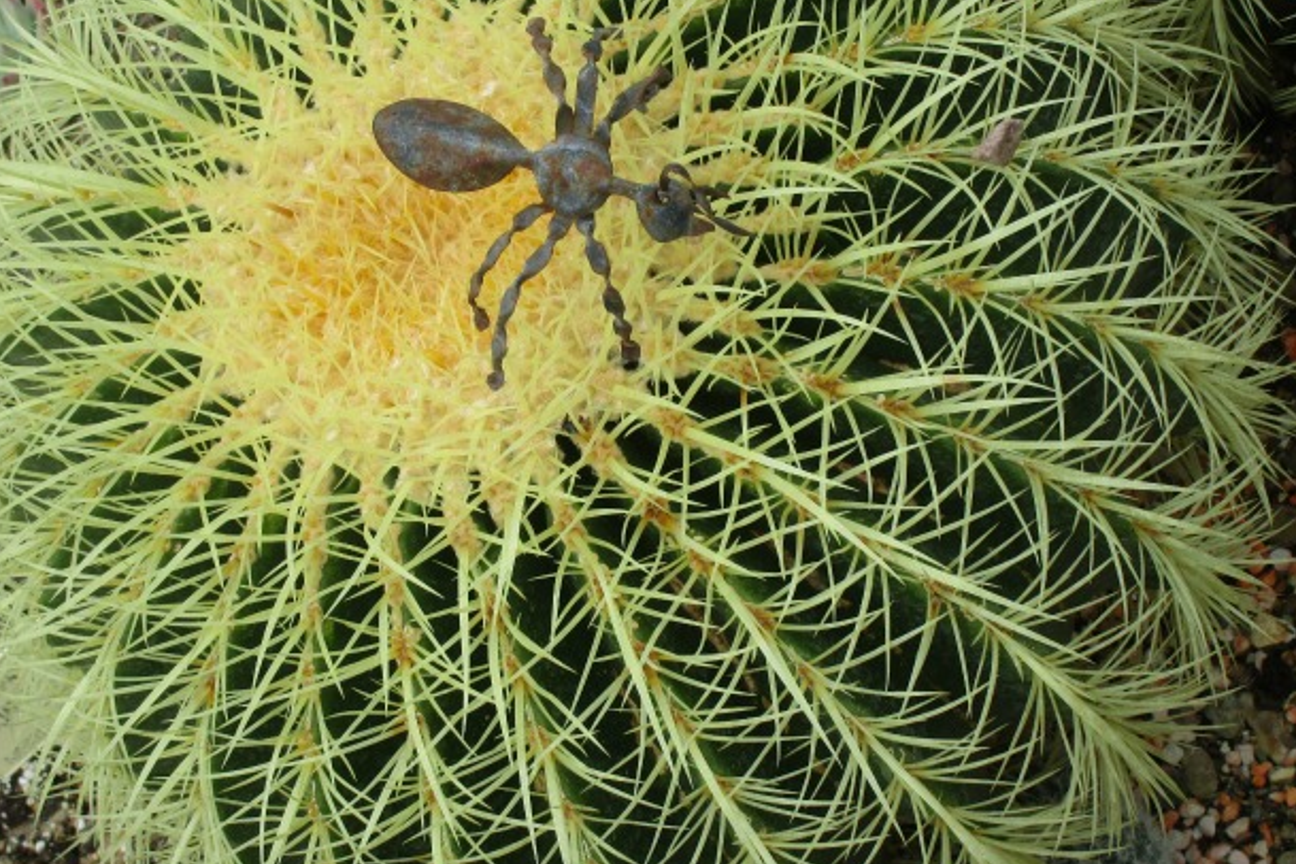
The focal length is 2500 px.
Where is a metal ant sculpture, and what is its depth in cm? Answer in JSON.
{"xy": [556, 173], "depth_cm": 84.0}
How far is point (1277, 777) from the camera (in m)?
1.24
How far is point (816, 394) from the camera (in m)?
0.89
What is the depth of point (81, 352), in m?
0.99
